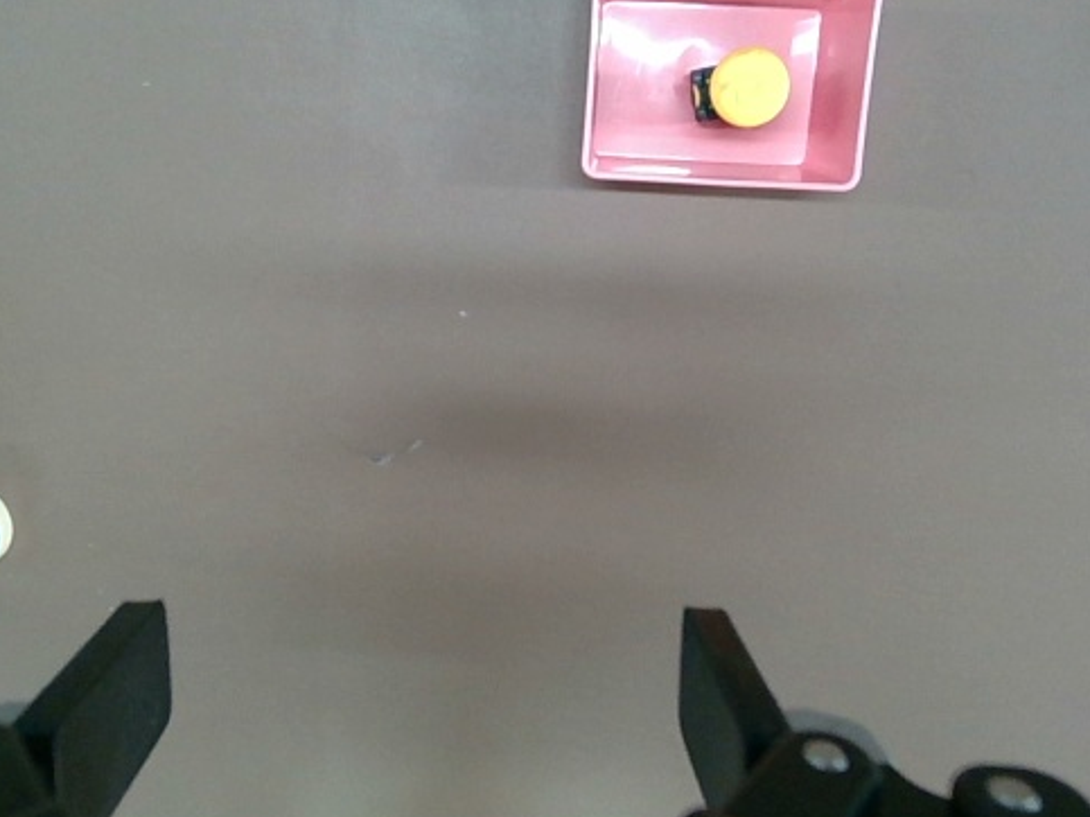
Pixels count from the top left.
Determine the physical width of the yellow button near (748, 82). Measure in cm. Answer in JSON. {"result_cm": 3.9}
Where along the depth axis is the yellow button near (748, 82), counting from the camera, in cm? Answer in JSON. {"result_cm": 43.5}
